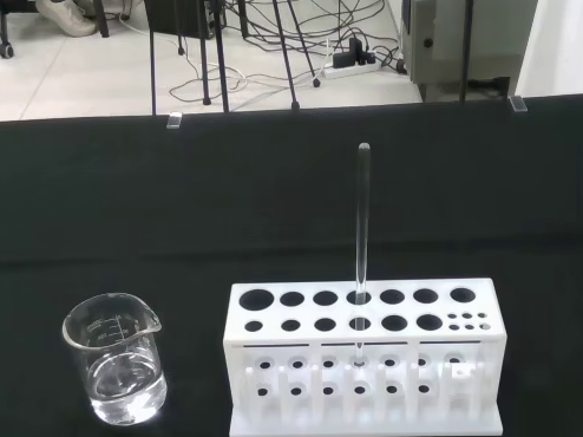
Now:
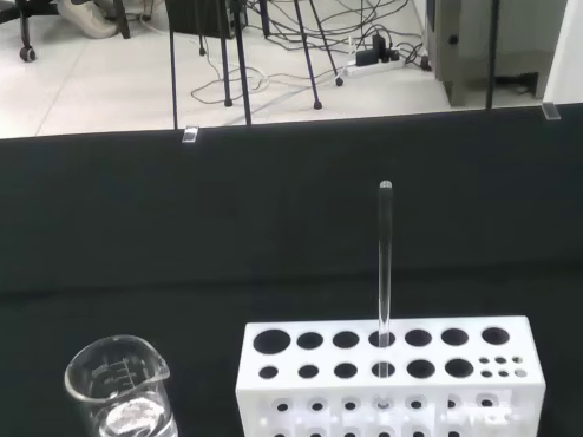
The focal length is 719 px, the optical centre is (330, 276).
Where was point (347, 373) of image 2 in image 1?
[326, 327]
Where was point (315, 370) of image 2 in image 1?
[297, 324]
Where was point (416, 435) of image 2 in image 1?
[389, 388]
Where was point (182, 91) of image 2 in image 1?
[161, 88]
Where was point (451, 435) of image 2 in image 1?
[421, 388]
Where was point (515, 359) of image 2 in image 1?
[480, 315]
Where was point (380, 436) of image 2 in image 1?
[356, 389]
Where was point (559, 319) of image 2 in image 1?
[523, 288]
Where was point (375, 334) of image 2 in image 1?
[353, 294]
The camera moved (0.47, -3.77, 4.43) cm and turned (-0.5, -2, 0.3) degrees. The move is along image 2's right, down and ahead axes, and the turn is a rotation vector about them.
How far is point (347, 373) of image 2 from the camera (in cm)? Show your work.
Match in image 1: (326, 327)
Lens distortion: small
Without the rotation = (326, 327) rotated by (0.5, 2, -0.3) degrees = (351, 321)
Shift in y = 321 - 373 = -52 px
Pixels from centre = 321 - 276 = 45 px
Depth = (focal length · move down - pixels from centre · move ahead) / shift = (719 · (-3.77) - 45 · 4.43) / (-52) = (-2710.63 - 199.35) / (-52) = -2909.98 / (-52) = 56.0 cm
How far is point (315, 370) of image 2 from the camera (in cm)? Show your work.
Match in image 1: (297, 324)
Lens distortion: small
Without the rotation = (297, 324) rotated by (0.5, 2, -0.3) degrees = (322, 318)
Shift in y = 318 - 370 = -52 px
Pixels from centre = 318 - 276 = 42 px
Depth = (focal length · move down - pixels from centre · move ahead) / shift = (719 · (-3.77) - 42 · 4.43) / (-52) = (-2710.63 - 186.06) / (-52) = -2896.69 / (-52) = 55.7 cm
